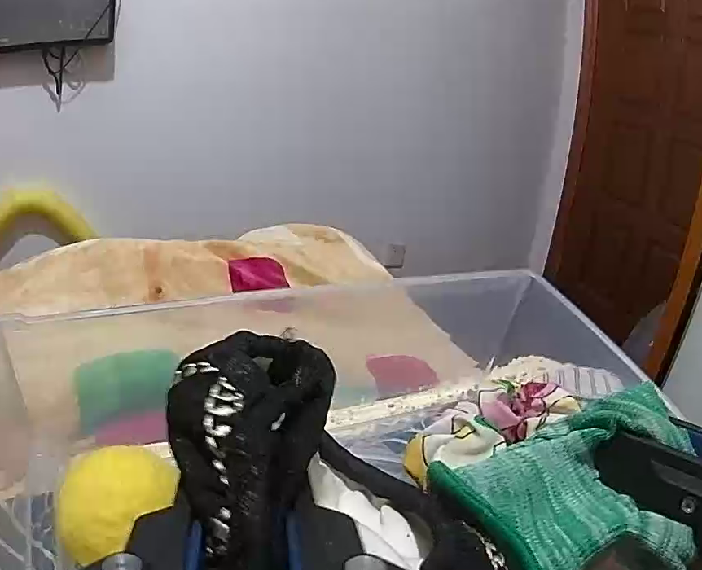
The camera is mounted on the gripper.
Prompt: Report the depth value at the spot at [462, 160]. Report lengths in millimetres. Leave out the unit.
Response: 1875

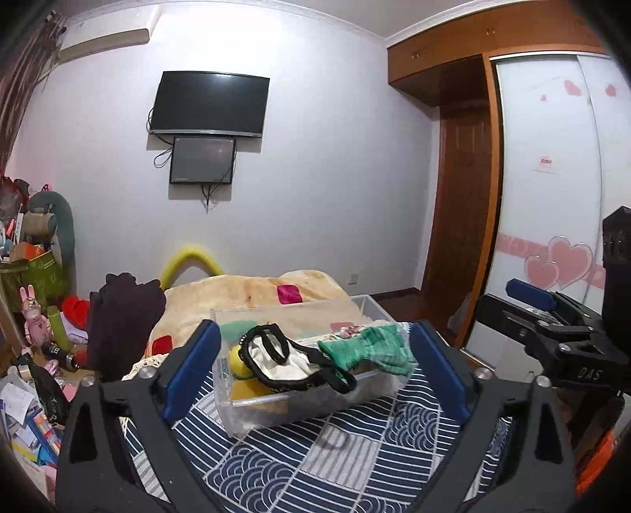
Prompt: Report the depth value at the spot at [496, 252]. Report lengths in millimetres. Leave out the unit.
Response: 1106

